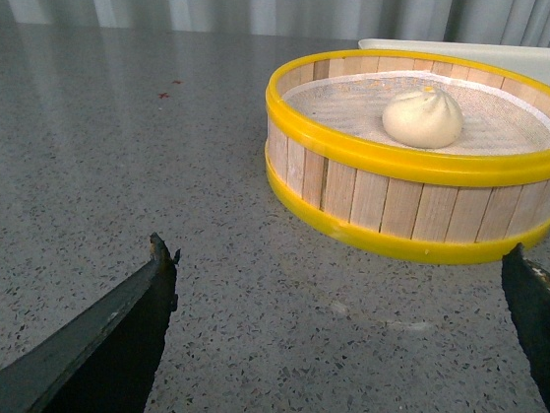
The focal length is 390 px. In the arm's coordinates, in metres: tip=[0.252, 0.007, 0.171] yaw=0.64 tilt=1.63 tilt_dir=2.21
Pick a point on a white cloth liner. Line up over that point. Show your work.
White cloth liner: pixel (331, 104)
Going straight down, the gripper lands: below the picture
Offset right in the picture ≈ 0.021 m
Offset up in the picture ≈ 0.259 m
Picture right, in the arm's axes = (cos(yaw), sin(yaw)) = (cos(0.64), sin(0.64)) = (0.802, 0.597)
Picture up, in the arm's axes = (-sin(yaw), cos(yaw)) = (-0.597, 0.802)
Move = offset right × picture right + offset up × picture up = 0.021 × (0.802, 0.597) + 0.259 × (-0.597, 0.802) = (-0.138, 0.220) m
Goal = tip + move = (0.252, 0.007) + (-0.138, 0.220) = (0.114, 0.227) m
Length of the move = √((-0.138)² + 0.220²) = 0.260 m
Lined up before the move (within 0.02 m)? 0.260 ≥ 0.02, so no
